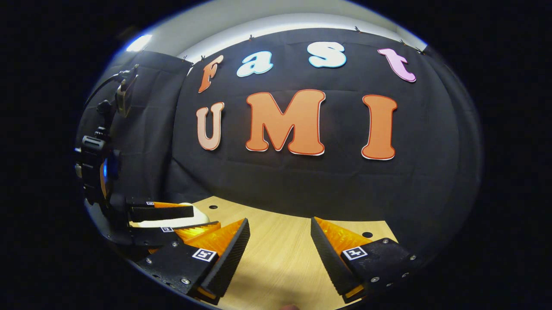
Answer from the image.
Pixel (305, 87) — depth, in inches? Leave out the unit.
20
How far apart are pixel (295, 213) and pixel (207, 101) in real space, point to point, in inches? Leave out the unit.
35
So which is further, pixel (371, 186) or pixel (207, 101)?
pixel (207, 101)
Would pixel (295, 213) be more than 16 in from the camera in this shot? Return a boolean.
true
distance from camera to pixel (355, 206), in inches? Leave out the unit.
21
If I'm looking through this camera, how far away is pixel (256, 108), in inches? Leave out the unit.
23
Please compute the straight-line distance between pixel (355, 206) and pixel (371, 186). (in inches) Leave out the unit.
5
